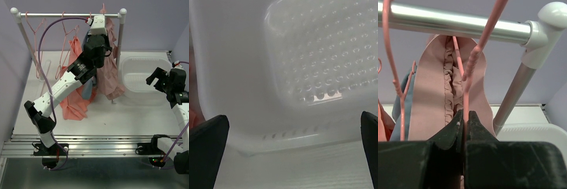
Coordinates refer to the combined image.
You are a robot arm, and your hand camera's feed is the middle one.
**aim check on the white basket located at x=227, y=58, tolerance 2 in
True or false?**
false

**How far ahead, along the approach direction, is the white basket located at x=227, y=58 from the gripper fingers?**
around 165 mm

